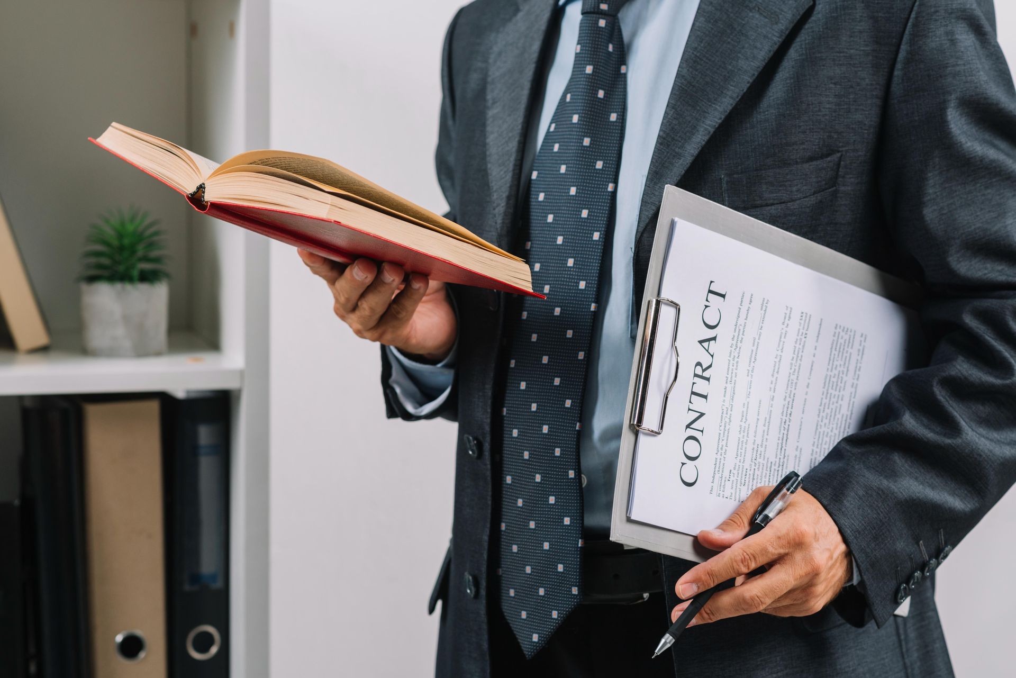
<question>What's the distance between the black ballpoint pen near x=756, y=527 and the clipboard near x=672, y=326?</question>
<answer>~0.142 m</answer>
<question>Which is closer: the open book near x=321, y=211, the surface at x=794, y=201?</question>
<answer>The open book near x=321, y=211</answer>
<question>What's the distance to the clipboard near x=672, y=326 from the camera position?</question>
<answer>~0.631 m</answer>
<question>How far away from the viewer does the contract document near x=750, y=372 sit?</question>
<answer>~0.661 m</answer>
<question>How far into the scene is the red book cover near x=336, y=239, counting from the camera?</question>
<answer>~0.629 m</answer>
